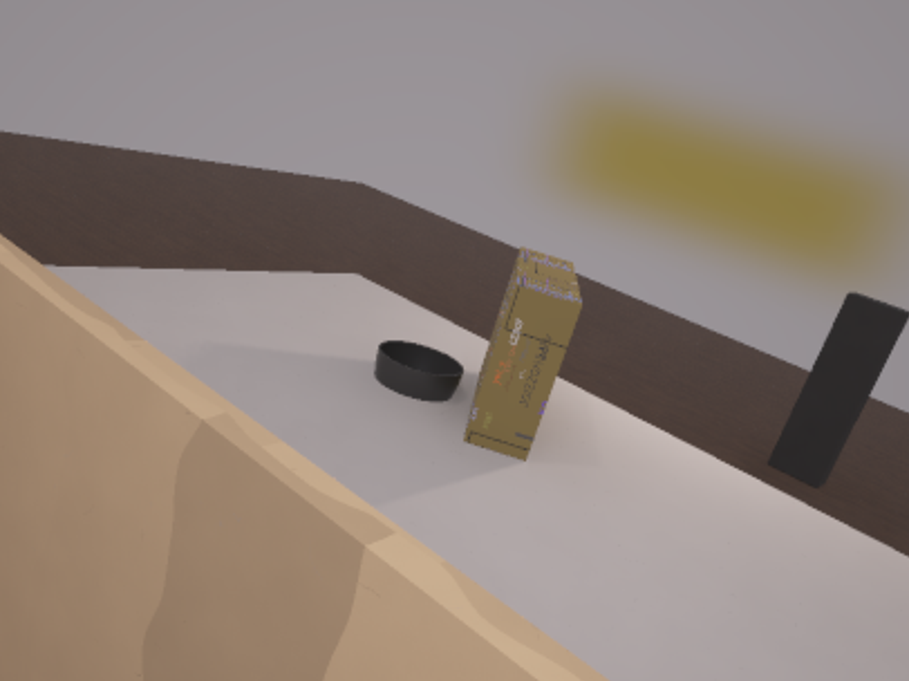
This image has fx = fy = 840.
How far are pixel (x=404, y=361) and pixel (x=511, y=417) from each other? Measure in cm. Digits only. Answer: 20.6
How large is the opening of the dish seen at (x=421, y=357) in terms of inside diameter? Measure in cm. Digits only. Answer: 9.3
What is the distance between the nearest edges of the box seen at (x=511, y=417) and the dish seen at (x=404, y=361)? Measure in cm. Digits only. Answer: 2.0
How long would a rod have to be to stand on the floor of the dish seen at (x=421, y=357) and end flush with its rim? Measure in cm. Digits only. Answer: 2.9
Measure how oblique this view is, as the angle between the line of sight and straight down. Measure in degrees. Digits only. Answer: 74
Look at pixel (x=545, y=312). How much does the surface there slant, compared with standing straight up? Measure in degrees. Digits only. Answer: 0
